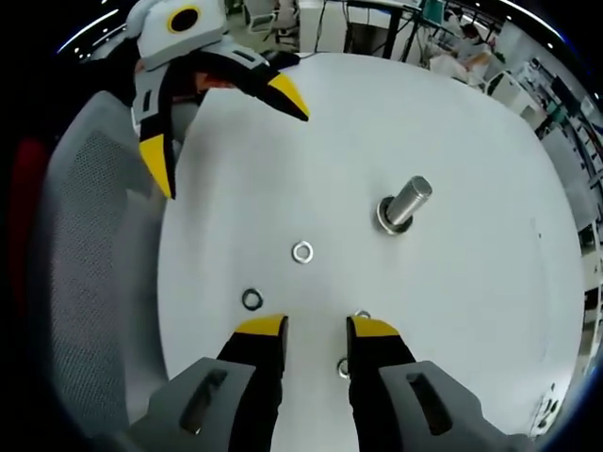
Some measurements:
less depth (the surface at [445, 151] vs the surface at [460, 257]): surface at [460, 257]
range to the surface at [316, 143] (cm): 21
lens-to-surface at [239, 314] distance (cm): 15
3D dist the surface at [434, 262] to the surface at [461, 269] (cm): 4
the surface at [434, 262] depth (from camera) (cm): 17
